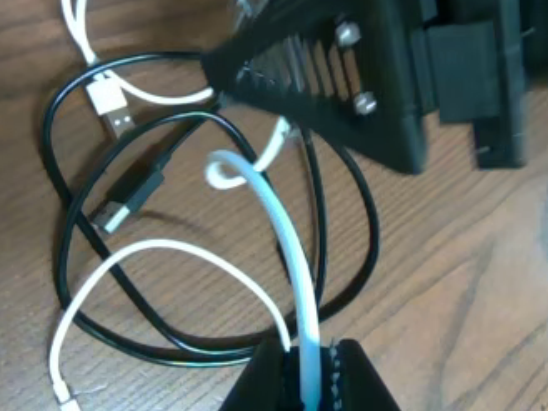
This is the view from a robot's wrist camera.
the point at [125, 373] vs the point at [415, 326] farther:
The point at [415, 326]
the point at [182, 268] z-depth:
25 cm
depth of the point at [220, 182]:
26 cm
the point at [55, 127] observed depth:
24 cm
